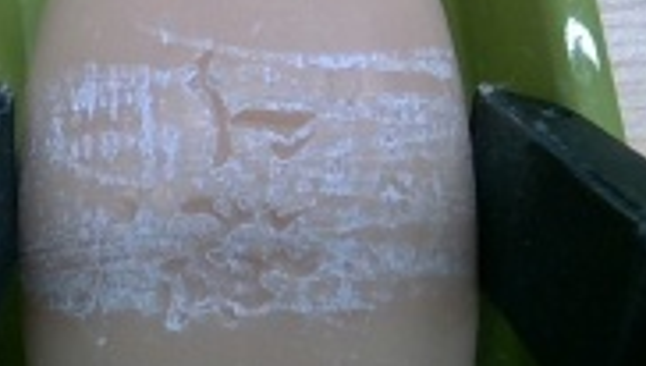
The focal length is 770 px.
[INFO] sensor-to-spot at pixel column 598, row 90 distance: 9.4 centimetres
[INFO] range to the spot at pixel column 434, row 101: 8.5 centimetres
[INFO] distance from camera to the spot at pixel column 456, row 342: 8.4 centimetres
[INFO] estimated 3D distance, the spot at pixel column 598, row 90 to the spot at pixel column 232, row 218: 4.5 centimetres
